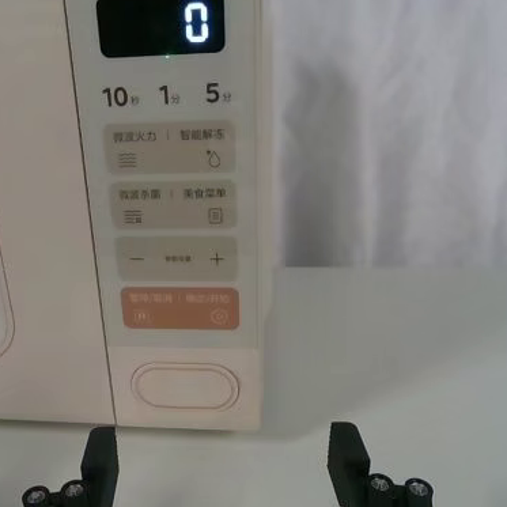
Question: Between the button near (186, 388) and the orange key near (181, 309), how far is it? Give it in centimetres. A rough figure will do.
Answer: About 5 cm apart.

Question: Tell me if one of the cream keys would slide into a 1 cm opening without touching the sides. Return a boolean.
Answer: false

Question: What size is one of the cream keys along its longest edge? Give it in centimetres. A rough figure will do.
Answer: Approximately 6 cm.

